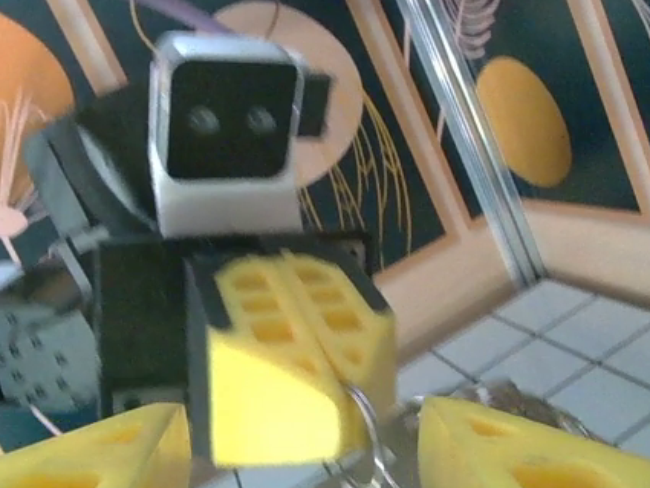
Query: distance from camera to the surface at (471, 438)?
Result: Roughly 0.078m
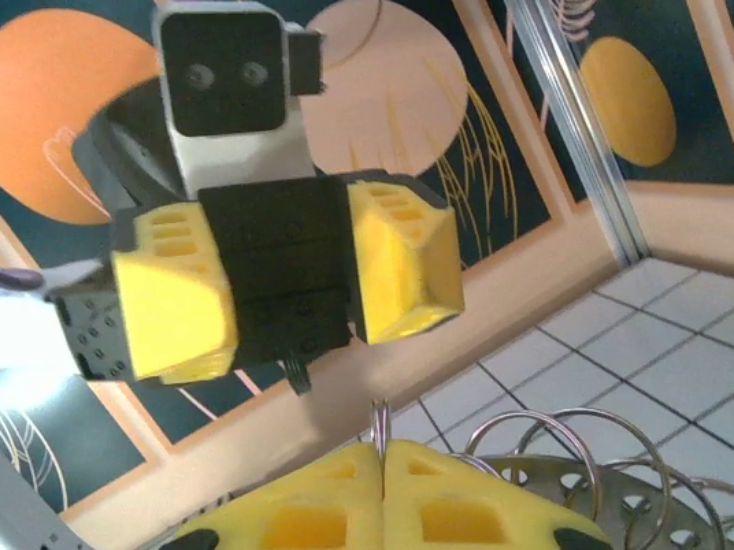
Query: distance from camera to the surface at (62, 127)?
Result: Roughly 0.679m
